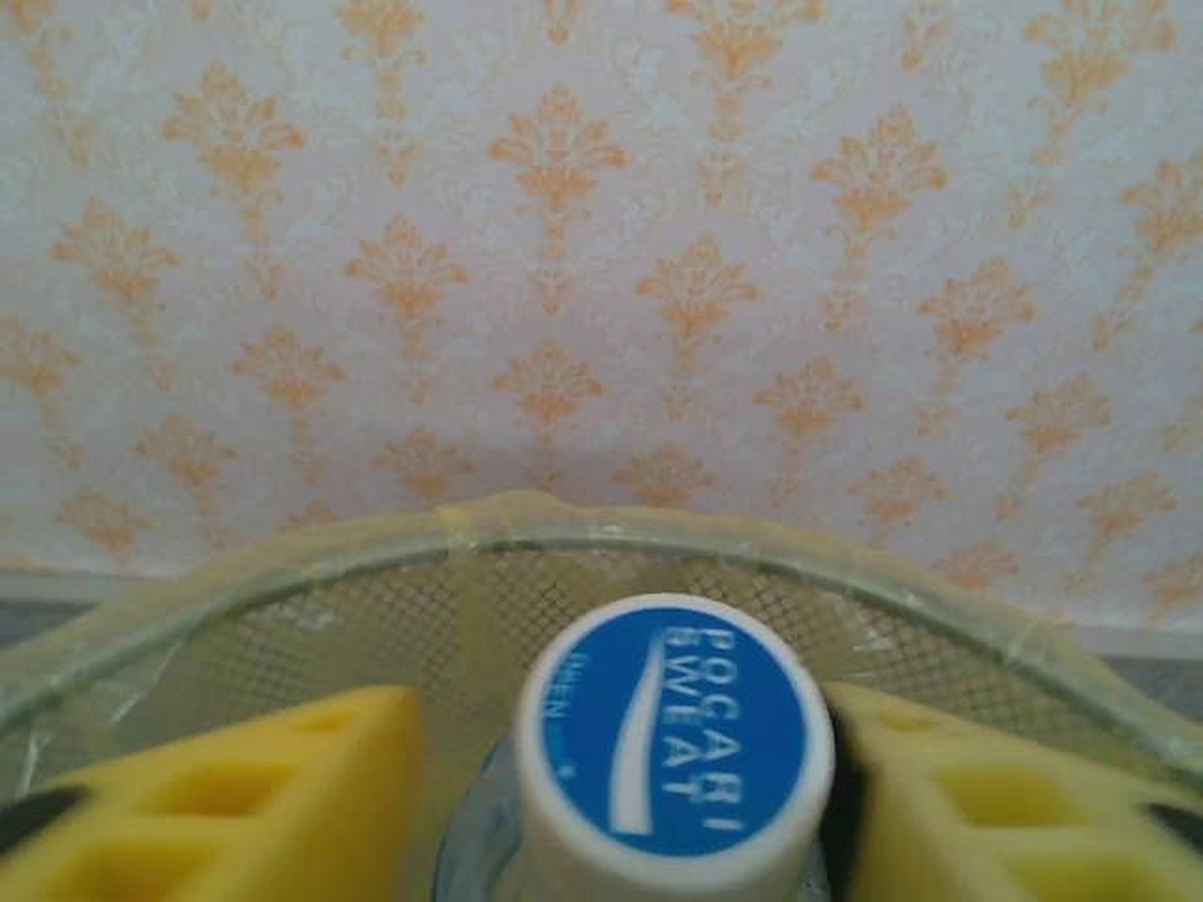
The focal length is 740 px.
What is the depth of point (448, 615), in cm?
15.2
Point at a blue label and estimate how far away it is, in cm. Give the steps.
Position in the image: (673, 731)
Edge pixels: (582, 639), (766, 823)
Apparent size = √((766 - 582)² + (823 - 639)²) = 260 px
Physical size ≈ 2.8 cm
Depth = focal length · physical size / apparent size = 740 · 2.8 / 260 = 8.0 cm
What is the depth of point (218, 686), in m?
0.131
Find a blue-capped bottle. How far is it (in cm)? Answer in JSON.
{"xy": [662, 771], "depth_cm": 7.5}
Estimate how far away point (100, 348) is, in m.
0.392
